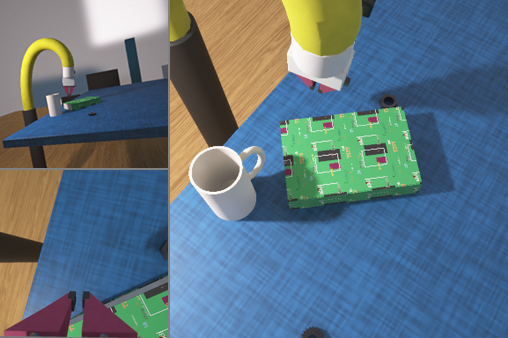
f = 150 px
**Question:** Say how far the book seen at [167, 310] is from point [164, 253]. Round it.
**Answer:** ~7 cm

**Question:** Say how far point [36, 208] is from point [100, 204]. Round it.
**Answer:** ~88 cm

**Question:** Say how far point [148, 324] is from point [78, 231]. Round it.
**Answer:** ~15 cm

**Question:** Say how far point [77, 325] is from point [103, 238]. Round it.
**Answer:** ~12 cm

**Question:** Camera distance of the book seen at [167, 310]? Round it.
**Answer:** ~15 cm

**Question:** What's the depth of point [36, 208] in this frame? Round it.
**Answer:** ~99 cm

